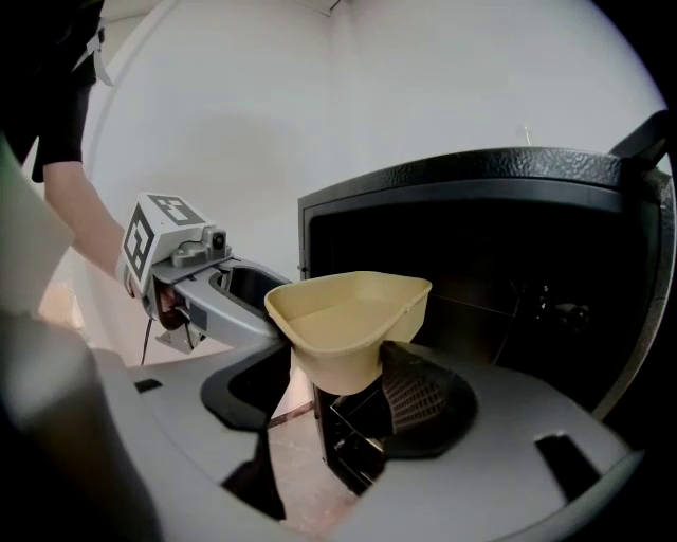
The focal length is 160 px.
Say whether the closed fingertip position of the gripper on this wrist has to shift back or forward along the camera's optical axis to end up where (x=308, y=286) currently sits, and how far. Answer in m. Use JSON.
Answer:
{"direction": "forward", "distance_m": 0.037}

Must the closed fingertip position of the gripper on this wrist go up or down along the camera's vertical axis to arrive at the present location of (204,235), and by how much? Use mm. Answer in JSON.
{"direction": "up", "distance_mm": 86}

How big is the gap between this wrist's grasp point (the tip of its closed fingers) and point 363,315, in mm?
48

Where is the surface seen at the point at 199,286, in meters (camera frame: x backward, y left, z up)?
(-0.102, 0.110, -0.016)

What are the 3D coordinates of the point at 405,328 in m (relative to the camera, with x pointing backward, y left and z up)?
(-0.107, -0.048, -0.045)

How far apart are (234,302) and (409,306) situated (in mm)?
129

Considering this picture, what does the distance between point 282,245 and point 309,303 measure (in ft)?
1.50

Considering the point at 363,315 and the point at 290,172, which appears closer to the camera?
the point at 363,315

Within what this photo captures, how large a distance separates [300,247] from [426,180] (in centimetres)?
20.1

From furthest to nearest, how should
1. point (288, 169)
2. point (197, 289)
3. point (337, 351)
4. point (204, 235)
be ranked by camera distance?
point (288, 169) → point (204, 235) → point (197, 289) → point (337, 351)

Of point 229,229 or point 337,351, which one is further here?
point 229,229

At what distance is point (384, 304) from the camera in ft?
0.53

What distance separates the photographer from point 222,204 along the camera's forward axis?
415mm

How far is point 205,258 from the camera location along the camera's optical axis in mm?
136

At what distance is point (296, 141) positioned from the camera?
1.682 ft

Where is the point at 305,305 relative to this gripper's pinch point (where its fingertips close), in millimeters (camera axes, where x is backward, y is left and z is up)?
(-35, 24, 18)

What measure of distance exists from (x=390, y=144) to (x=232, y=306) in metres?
0.60

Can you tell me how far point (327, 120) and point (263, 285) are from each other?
781 mm

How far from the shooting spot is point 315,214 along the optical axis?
0.21 m

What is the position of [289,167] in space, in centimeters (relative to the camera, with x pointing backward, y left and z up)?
(-51.8, 18.3, 36.2)

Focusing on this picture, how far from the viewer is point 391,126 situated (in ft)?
1.37

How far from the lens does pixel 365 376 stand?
0.08 metres

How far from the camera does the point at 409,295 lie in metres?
0.15

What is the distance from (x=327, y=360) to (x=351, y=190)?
0.496 feet

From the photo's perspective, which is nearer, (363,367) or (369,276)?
(363,367)

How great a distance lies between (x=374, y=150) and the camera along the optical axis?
487mm

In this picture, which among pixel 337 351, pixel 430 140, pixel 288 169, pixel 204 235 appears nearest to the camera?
pixel 337 351
